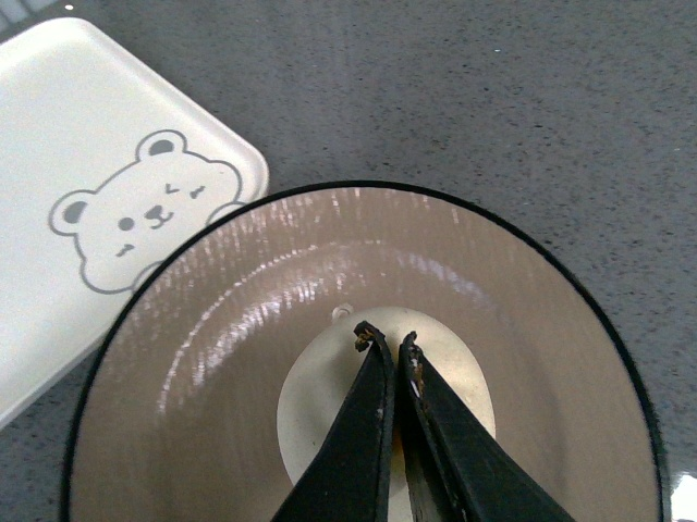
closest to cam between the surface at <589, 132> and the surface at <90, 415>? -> surface at <90, 415>
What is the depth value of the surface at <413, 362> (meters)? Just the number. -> 0.088
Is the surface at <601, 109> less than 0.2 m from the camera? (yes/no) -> no
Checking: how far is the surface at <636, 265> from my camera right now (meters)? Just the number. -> 0.235
